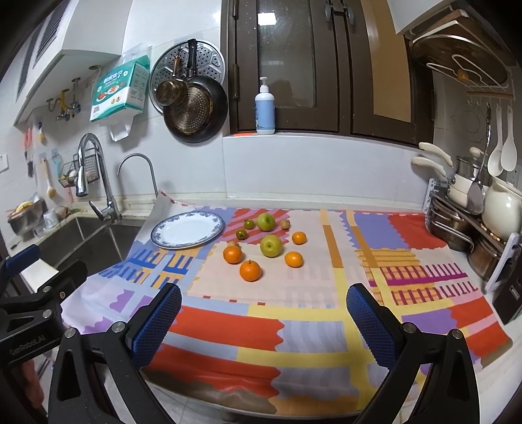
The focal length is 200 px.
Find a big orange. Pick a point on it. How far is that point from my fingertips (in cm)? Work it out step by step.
Where the fingertips would meet: at (265, 279), depth ≈ 12.9 cm
Big orange: at (249, 270), depth ≈ 36.8 cm
Ahead = object depth - fingertip depth = 36.8 - 12.9 = 23.9 cm
Right of the fingertips ≈ -2.9 cm
Down from the fingertips ≈ 4.9 cm
Distance = √(ahead² + right² + down²) = √(23.9² + (-2.9)² + 4.9²) = 24.6 cm
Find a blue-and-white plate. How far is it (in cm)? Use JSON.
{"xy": [185, 230], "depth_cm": 55.7}
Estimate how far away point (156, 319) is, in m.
0.076
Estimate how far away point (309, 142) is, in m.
0.551
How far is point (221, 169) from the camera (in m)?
0.631
